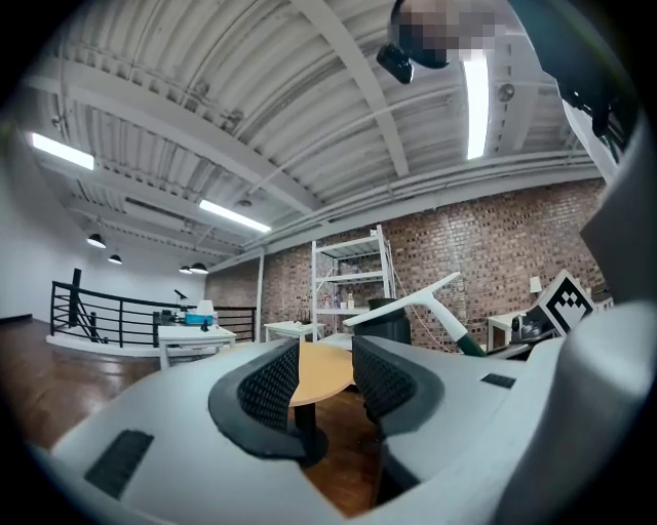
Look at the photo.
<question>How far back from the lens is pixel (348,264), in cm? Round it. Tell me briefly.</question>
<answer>268cm or so.</answer>
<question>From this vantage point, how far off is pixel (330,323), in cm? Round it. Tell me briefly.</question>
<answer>261cm from the camera.</answer>
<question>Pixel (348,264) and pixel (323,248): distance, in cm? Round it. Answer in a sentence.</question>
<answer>I get 68cm.</answer>
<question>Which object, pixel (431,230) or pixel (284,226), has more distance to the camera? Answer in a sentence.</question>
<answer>Pixel (284,226) is the more distant one.</answer>
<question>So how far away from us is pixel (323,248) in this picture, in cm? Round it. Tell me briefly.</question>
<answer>221cm.</answer>
